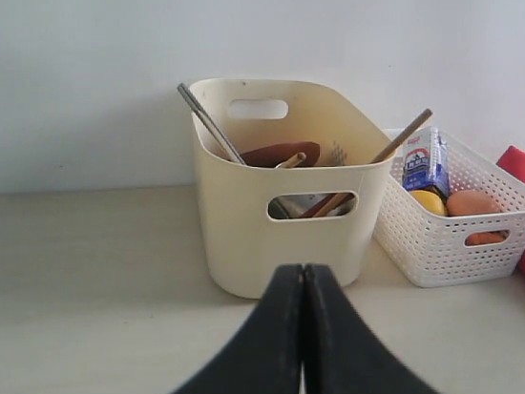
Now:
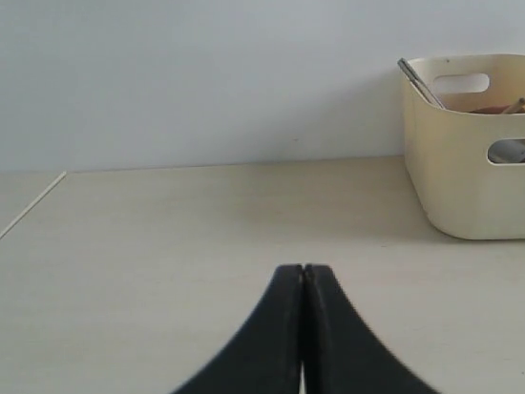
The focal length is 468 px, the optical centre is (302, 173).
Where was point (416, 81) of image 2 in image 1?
[199, 112]
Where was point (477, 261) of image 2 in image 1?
hidden
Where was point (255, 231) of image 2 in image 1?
out of view
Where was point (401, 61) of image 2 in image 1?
[181, 87]
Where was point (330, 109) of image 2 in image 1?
[104, 131]
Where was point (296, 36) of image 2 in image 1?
[49, 40]
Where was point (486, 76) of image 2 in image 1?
[284, 103]
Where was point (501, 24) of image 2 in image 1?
[298, 50]
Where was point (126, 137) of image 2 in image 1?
out of view
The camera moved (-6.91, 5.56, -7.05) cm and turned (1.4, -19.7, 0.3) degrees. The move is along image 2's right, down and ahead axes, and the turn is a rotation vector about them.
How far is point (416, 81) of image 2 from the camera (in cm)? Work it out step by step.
Match in image 1: (199, 112)
Lens distortion: small
Without the rotation = (199, 112) rotated by (-1.4, 19.7, -0.3) degrees = (362, 125)
Disparity in x = 362 - 416 = -54 px
Pixels from centre = 362 - 302 = 60 px
Depth = (focal length * move right - pixels from centre * move ahead) / disparity = (468 * (-6.91) - 60 * (-7.05)) / (-54) = (-3233.88 - (-423)) / (-54) = -2810.88 / (-54) = 52.1 cm
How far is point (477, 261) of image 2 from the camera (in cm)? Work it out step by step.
Match in image 1: hidden, so can't triangulate
Depth ~ 45.2 cm
